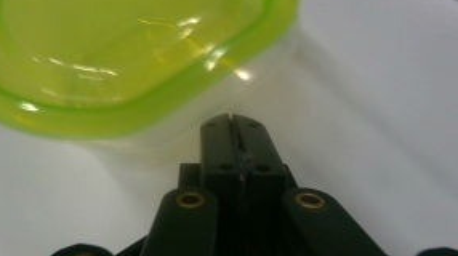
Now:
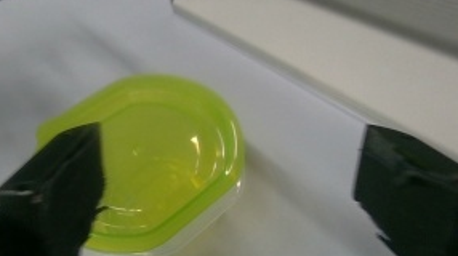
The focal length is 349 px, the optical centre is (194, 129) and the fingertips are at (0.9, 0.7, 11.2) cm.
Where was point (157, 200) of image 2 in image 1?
[138, 62]
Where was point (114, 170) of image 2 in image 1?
[71, 6]
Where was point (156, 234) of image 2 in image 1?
[138, 108]
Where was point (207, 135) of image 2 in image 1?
out of view
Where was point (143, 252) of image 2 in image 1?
[118, 138]
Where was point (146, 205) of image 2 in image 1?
[122, 67]
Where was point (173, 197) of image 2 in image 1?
[163, 59]
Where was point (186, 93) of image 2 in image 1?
out of view
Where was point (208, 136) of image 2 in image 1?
out of view
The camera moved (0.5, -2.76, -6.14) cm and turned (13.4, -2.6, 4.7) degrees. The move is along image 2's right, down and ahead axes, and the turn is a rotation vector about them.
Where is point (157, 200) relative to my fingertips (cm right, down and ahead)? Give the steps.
In image 1: (138, 62)
Lens distortion: small
With the camera's turn undone = (138, 62) rotated by (-13.4, 2.6, -4.7) degrees = (153, 149)
Shift in y = 149 − 200 = -51 px
Pixels from centre = 149 − 129 = 20 px
Depth = (focal length × move down − pixels from centre × move ahead) / shift = (349 × (-2.76) − 20 × (-6.14)) / (-51) = (-963.24 − (-122.8)) / (-51) = -840.44 / (-51) = 16.5 cm
Right of the camera = (x − centre x) × depth / focal length = (157 − 194) × 16.5 / 349 = -1.7 cm
Down from the camera = (y − centre y) × depth / focal length = (200 − 129) × 16.5 / 349 = 3.4 cm
Offset = (right, down, depth) − fingertips = (-1.7, 3.4, 16.5) − (0.9, 0.7, 11.2) = (-2.6, 2.7, 5.3) cm
Would the fingertips close on that exact spot? no
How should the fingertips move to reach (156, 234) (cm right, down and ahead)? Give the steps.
In image 1: (138, 108)
Lens distortion: small
With the camera's turn undone = (138, 108) rotated by (-13.4, 2.6, -4.7) degrees = (155, 194)
Shift in y = 194 − 234 = -40 px
Pixels from centre = 194 − 129 = 65 px
Depth = (focal length × move down − pixels from centre × move ahead) / shift = (349 × (-2.76) − 65 × (-6.14)) / (-40) = (-963.24 − (-399.1)) / (-40) = -564.14 / (-40) = 14.1 cm
Right of the camera = (x − centre x) × depth / focal length = (156 − 194) × 14.1 / 349 = -1.5 cm
Down from the camera = (y − centre y) × depth / focal length = (234 − 129) × 14.1 / 349 = 4.2 cm
Offset = (right, down, depth) − fingertips = (-1.5, 4.2, 14.1) − (0.9, 0.7, 11.2) = (-2.4, 3.5, 2.9) cm
Would the fingertips close on that exact spot? no
